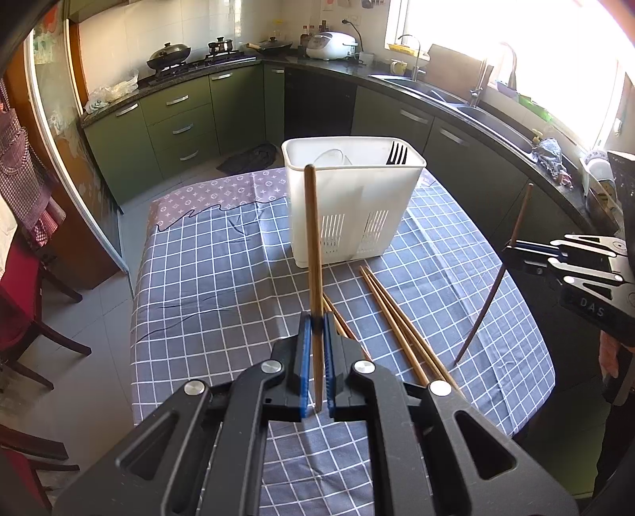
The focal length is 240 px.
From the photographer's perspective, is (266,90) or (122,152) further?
(266,90)

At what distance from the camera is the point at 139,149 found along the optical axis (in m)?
1.155

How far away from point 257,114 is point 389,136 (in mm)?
1152

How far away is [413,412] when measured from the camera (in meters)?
0.065

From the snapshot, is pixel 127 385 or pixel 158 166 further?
pixel 158 166

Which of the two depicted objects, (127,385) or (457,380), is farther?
(127,385)

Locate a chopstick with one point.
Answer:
(312, 238)

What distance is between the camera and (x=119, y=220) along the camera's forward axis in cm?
128.9

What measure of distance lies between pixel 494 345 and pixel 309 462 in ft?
0.937

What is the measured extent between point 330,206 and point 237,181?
0.277m

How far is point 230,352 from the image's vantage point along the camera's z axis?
254 mm

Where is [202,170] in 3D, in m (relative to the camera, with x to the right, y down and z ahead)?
(-0.864, -0.682, 1.636)

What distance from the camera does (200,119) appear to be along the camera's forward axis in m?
1.320

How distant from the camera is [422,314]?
0.294 meters

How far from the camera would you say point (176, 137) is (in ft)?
4.255

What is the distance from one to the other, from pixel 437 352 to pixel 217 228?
14.34 inches

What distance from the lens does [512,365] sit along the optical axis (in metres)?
0.243

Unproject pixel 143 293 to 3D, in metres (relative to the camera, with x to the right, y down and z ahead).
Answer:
(-0.248, 0.048, 0.287)

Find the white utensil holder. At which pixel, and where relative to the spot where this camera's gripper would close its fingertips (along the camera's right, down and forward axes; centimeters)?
[349,214], offset (3.7, -8.3, 12.7)
